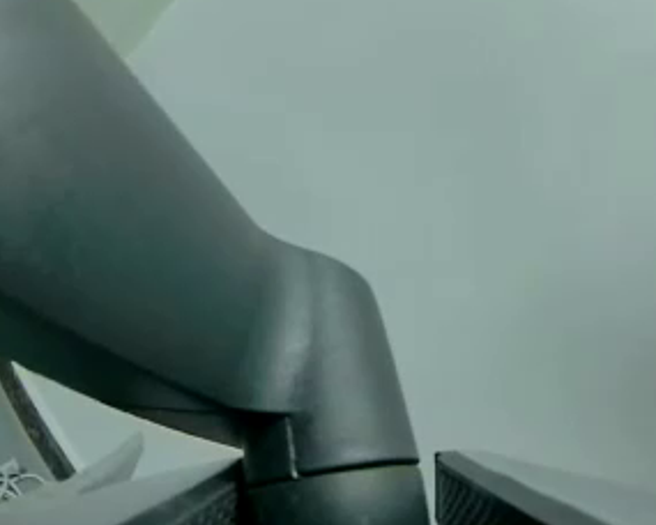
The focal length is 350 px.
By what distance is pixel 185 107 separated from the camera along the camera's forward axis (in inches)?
18.53

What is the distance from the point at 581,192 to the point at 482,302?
16.2cm

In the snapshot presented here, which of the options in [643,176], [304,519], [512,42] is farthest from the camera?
[512,42]

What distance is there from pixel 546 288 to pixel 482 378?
119 millimetres

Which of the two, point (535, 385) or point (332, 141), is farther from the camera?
point (332, 141)

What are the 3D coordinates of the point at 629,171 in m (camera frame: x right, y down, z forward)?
(0.325, -0.107, 0.297)

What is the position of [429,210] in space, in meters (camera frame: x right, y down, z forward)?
(0.109, -0.057, 0.364)

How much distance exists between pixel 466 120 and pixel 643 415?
394 millimetres

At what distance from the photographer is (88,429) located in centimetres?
53.4

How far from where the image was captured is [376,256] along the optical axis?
37.9cm

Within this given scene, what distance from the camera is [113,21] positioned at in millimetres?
538

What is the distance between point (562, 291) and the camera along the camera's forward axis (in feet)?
1.037

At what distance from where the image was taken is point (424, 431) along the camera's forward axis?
13.87 inches

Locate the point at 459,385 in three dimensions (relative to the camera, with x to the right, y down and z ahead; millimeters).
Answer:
(142, 133, 345)

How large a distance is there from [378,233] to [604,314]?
26.3cm

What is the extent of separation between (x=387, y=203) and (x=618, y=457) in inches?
16.06

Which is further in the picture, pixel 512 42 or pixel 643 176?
pixel 512 42

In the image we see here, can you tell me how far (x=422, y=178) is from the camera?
1.210ft

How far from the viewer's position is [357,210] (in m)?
0.389

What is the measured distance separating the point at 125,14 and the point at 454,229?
2.236 feet

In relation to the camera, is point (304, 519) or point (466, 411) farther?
point (466, 411)

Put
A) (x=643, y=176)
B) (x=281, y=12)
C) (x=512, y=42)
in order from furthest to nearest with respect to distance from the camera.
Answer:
(x=281, y=12) → (x=512, y=42) → (x=643, y=176)

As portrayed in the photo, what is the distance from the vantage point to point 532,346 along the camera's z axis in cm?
32.3
